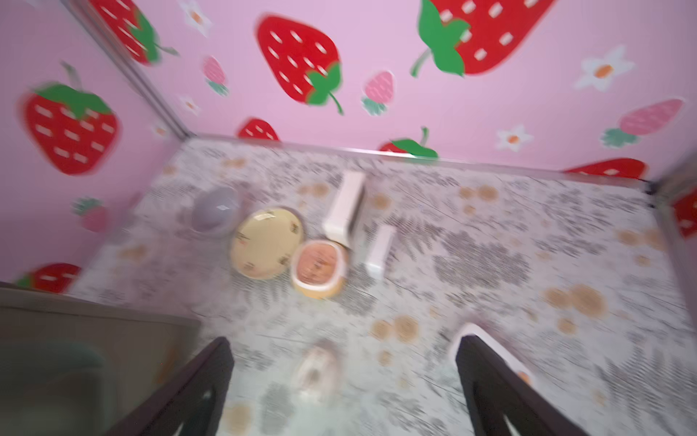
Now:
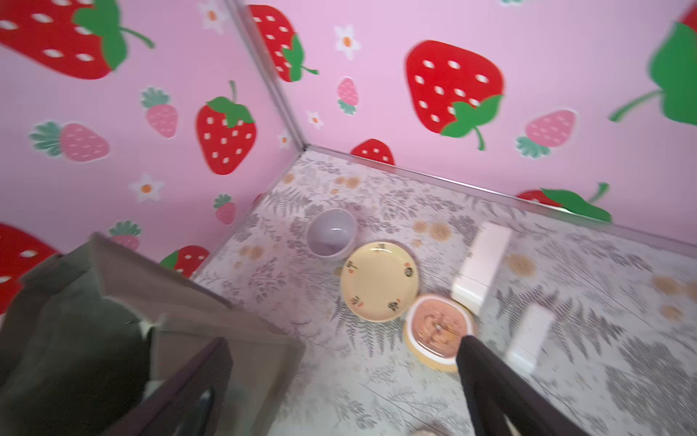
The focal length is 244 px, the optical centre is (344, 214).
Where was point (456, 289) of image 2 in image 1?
[327, 228]
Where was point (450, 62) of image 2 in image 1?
[292, 33]
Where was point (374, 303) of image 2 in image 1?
[265, 263]
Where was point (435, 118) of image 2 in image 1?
[297, 88]
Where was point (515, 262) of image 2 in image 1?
[376, 200]
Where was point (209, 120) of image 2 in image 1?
[43, 112]
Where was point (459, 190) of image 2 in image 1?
[333, 153]
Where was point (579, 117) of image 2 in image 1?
[394, 75]
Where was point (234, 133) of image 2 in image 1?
[85, 126]
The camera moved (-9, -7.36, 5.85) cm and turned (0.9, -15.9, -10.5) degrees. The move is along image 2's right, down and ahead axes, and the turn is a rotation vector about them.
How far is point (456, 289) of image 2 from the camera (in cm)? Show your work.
In image 1: (327, 228)
Lens distortion: small
Corrected for the turn = (327, 228) rotated by (-0.9, 15.9, 10.5) degrees = (392, 235)
Parallax in x = 392 - 456 = -64 px
Pixels from centre = 392 - 344 = 48 px
Depth = (focal length · move right - pixels from centre · move ahead) / parallax = (244 · (-9) - 48 · 5.85) / (-64) = (-2196 - 280.8) / (-64) = -2476.8 / (-64) = 38.7 cm
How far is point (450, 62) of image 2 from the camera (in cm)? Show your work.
In image 1: (292, 33)
Lens distortion: small, but non-square pixels can throw off triangulation
Depth by eye ≈ 41.6 cm
